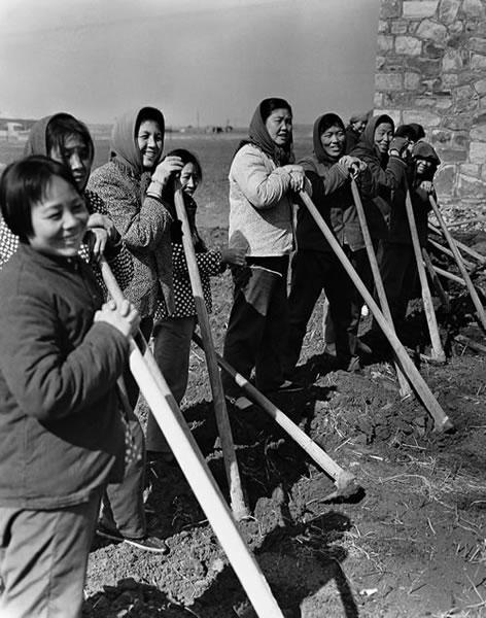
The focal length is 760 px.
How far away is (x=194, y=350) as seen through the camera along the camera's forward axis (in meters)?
5.81

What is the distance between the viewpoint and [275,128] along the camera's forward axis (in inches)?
173

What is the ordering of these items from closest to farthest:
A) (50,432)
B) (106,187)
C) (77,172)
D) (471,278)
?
(50,432) < (77,172) < (106,187) < (471,278)

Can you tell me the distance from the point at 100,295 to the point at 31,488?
615 millimetres

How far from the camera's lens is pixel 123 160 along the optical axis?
3.48m

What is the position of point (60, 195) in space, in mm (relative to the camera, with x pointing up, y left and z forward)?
(299, 480, 1997)

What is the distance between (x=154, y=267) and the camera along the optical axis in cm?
361

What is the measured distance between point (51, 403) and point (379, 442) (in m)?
2.89

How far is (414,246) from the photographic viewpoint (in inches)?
233

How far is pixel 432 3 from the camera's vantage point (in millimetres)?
9453

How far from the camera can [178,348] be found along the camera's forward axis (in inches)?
153

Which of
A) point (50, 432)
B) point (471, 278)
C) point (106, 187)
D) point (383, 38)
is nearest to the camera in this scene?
point (50, 432)

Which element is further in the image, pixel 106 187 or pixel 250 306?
pixel 250 306

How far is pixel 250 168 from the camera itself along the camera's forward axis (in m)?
4.26

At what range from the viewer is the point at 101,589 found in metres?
3.07

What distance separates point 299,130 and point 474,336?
65.6 ft

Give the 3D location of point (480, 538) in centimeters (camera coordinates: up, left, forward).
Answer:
(-103, -107, 341)

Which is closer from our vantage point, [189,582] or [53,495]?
[53,495]

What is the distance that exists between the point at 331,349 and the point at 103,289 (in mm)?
2630

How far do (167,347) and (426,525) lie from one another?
4.98 ft

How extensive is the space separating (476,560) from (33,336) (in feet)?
7.46

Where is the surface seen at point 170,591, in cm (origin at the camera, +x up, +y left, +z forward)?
(-116, 30, 311)

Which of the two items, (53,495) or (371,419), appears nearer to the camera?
(53,495)
